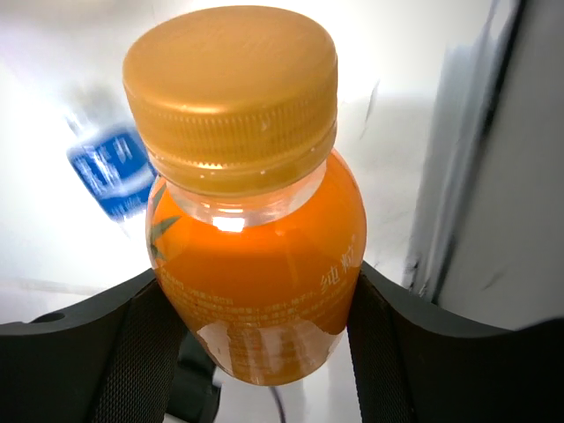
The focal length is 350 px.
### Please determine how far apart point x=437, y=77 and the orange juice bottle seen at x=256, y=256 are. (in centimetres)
27.6

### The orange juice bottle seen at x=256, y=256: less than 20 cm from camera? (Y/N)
Y

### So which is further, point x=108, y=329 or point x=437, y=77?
point x=437, y=77

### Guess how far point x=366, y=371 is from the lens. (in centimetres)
10.4

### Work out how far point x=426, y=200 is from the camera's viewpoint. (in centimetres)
34.8

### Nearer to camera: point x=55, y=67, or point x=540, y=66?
point x=540, y=66

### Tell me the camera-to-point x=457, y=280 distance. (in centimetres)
38.5

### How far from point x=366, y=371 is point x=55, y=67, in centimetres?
37.8

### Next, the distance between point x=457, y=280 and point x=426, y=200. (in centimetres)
10.8

